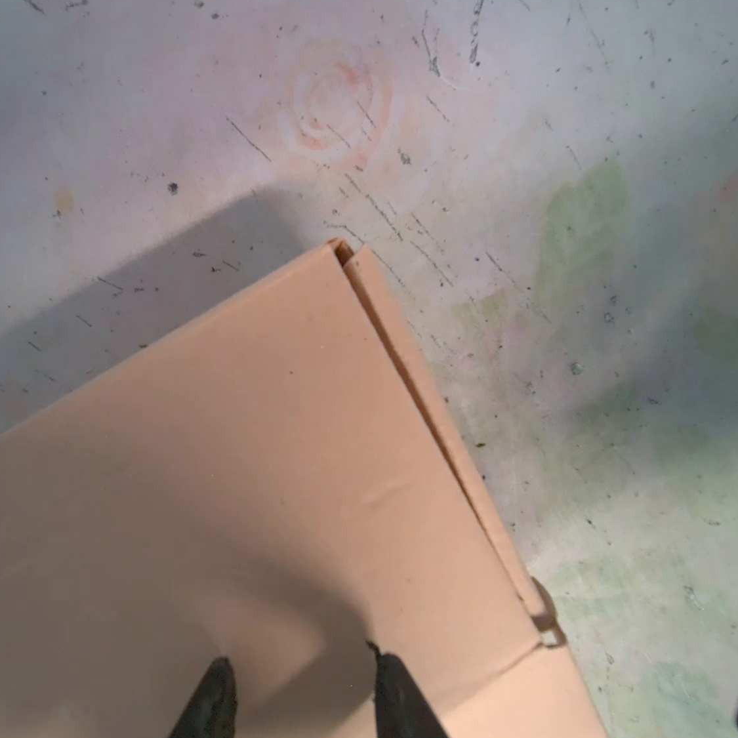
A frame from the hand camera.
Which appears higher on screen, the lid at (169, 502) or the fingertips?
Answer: the lid at (169, 502)
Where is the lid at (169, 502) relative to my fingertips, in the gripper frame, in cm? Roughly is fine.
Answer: left 3 cm; up 3 cm; forward 1 cm
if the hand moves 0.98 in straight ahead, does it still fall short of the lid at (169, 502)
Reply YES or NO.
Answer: NO
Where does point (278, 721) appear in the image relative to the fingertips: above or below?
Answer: below
